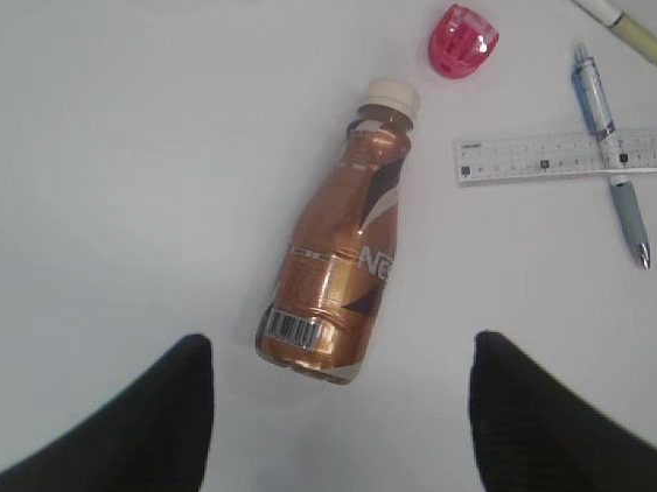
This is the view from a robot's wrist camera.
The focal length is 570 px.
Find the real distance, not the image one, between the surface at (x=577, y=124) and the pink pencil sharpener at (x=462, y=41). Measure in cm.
9.3 centimetres.

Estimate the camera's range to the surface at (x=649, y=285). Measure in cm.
36.5 centimetres.

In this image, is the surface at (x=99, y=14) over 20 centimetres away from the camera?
Yep.

